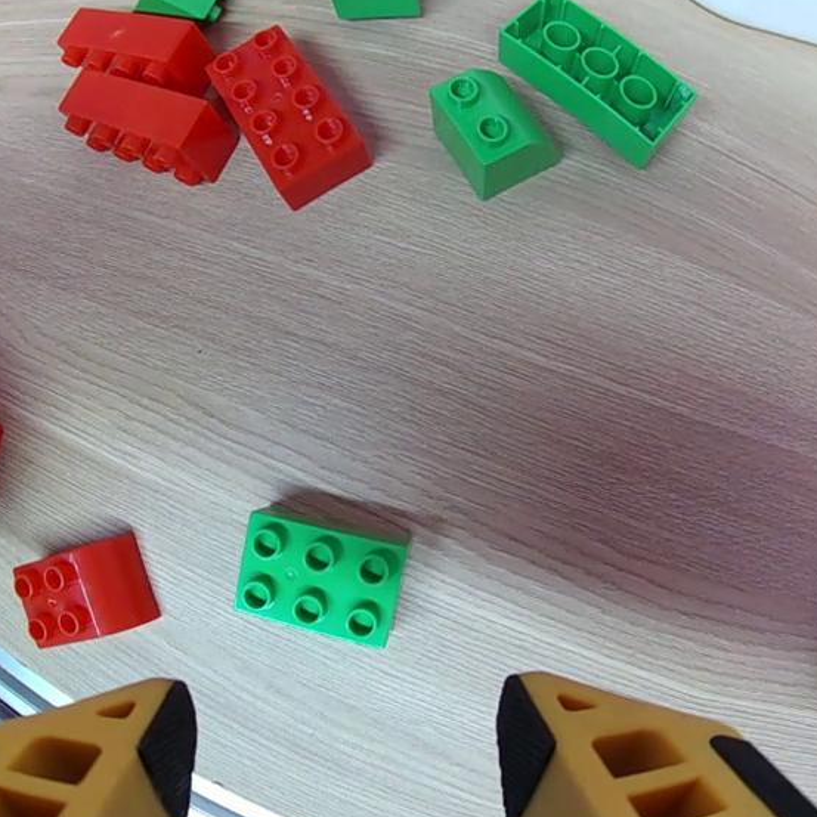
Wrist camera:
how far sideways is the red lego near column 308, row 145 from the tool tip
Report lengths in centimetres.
left 1.1 centimetres
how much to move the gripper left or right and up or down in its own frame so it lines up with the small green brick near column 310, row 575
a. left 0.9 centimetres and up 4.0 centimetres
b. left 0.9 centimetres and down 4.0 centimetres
b. left 0.9 centimetres and down 4.0 centimetres
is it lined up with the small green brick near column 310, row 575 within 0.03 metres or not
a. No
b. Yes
a. No
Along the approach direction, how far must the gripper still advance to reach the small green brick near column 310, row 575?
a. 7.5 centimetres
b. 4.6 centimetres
a. 7.5 centimetres
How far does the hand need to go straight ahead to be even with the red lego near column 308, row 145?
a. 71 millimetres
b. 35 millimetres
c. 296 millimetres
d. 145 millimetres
d. 145 millimetres
